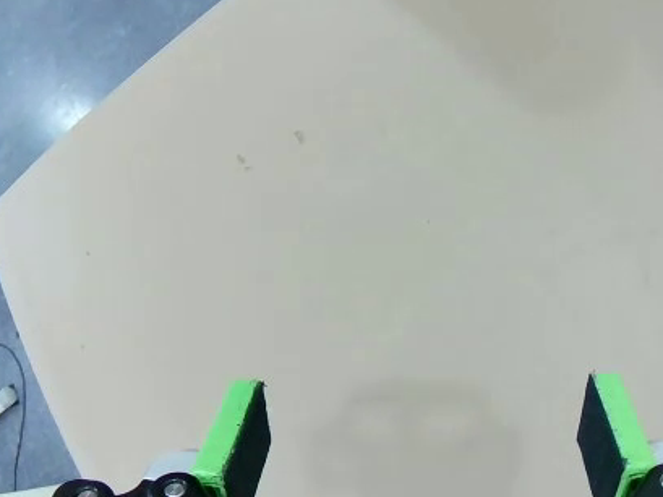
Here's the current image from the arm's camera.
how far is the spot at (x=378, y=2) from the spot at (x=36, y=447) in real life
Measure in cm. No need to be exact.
About 171 cm apart.

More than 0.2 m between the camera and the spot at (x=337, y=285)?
yep

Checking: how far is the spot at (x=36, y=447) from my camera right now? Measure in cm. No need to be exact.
Roughly 161 cm.

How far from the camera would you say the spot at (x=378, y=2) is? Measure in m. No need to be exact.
Maybe 0.50 m.

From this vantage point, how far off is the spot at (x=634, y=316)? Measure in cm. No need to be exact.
That's 40 cm.

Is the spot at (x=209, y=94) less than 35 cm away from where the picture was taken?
nope

